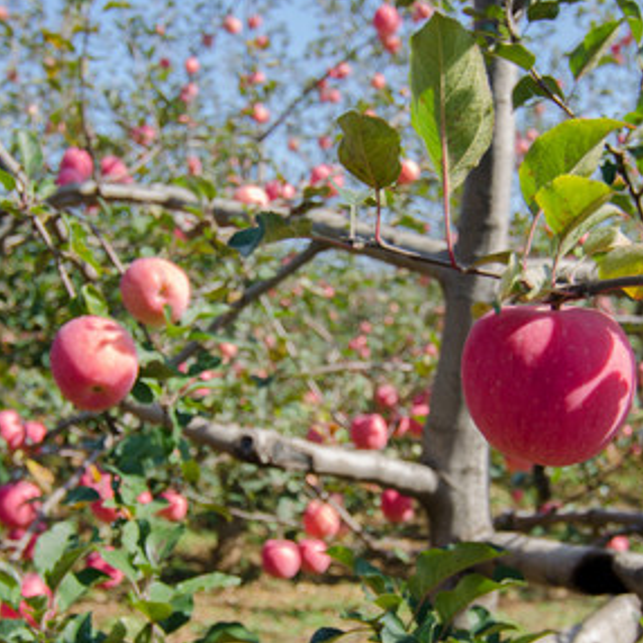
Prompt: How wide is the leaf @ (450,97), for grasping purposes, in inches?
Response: 1.4 in

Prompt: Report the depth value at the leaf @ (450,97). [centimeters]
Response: 42.2 cm

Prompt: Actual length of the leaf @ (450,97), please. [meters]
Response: 0.080 m

